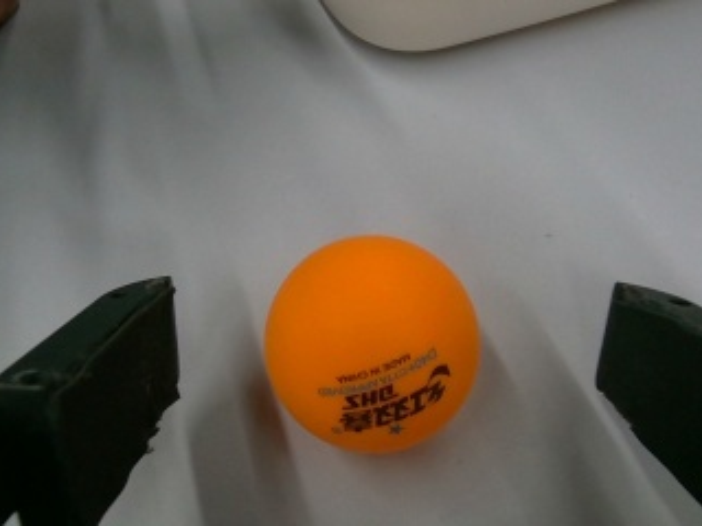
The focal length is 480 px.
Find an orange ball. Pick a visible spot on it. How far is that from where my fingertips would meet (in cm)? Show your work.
Where the fingertips would meet: at (377, 290), depth ≈ 11.2 cm
Orange ball: at (369, 325), depth ≈ 7.4 cm
Forward = object depth - fingertip depth = 7.4 - 11.2 = -3.8 cm
Right of the fingertips ≈ -0.4 cm
Down from the fingertips ≈ 0.3 cm
Distance = √(forward² + right² + down²) = √((-3.8)² + (-0.4)² + 0.3²) = 3.8 cm
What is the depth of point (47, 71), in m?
0.17
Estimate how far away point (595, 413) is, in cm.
10.4
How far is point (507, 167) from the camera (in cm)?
13.8
